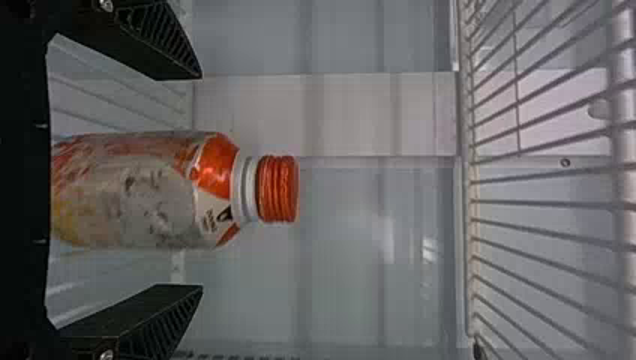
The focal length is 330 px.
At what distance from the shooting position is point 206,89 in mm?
331

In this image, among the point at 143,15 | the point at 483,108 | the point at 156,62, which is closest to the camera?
the point at 143,15

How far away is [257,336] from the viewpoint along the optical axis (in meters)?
0.319

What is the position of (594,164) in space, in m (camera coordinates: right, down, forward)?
(0.261, -0.014, 0.310)

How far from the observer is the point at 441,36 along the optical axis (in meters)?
0.330

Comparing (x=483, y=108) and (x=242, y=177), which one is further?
(x=483, y=108)

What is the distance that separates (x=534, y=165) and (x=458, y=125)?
0.084 meters

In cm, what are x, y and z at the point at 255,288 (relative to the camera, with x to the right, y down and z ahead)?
(-6.7, 11.0, 32.5)

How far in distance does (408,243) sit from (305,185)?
0.117 m

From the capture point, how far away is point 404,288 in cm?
31.7

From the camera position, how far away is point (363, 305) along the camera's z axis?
318 mm

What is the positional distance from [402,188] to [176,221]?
0.223 meters

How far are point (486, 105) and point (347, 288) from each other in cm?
21.2

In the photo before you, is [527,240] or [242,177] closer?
[242,177]

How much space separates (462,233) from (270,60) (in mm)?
256

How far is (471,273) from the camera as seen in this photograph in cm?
29.2

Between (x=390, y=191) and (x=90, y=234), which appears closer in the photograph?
(x=90, y=234)

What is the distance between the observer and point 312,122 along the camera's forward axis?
1.063 feet

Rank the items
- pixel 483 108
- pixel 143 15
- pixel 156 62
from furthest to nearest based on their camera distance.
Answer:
1. pixel 483 108
2. pixel 156 62
3. pixel 143 15

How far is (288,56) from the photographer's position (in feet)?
1.111

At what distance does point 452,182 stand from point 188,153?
25.2 cm

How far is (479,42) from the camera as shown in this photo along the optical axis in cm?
28.9

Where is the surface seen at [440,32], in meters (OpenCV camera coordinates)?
(0.119, -0.149, 0.330)
